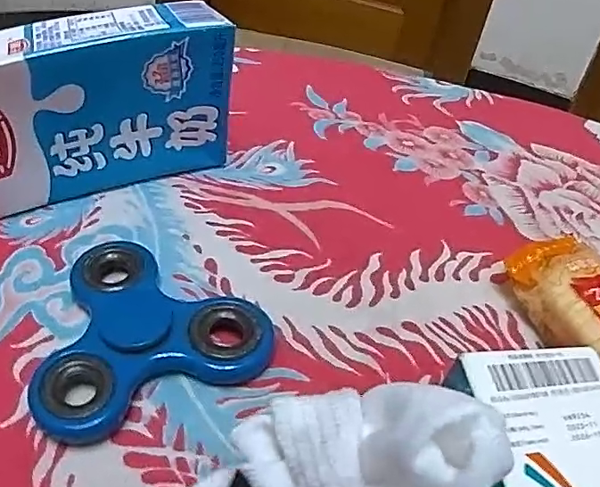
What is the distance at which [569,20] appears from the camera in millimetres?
1418

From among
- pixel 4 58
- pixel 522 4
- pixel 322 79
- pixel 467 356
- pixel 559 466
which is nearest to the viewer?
pixel 559 466

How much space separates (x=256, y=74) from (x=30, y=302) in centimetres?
19.3

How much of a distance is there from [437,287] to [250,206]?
0.255 feet

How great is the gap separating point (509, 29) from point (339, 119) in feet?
4.824

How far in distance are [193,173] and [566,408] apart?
167mm

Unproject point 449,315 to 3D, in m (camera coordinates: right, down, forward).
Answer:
(0.051, 0.024, 0.180)

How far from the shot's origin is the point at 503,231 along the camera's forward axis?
224 millimetres

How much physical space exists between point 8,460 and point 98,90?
12.6 centimetres

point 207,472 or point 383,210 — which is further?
point 383,210

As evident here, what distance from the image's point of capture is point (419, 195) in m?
0.234

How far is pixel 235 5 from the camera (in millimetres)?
1823

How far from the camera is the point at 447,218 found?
0.225m

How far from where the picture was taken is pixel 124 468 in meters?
0.126

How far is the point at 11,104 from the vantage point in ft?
0.556

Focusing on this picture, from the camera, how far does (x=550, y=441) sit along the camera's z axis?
0.404 ft

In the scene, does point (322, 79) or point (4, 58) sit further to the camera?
point (322, 79)

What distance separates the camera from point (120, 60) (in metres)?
0.180

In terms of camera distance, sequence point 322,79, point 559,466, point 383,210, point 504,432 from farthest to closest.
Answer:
point 322,79
point 383,210
point 559,466
point 504,432

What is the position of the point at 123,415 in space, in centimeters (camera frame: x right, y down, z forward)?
(-4.7, 4.3, 13.4)

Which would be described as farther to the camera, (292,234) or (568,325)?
(292,234)

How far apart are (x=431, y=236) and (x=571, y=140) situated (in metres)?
0.164

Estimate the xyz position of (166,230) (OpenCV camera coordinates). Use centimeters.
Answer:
(-4.8, -0.6, 19.5)
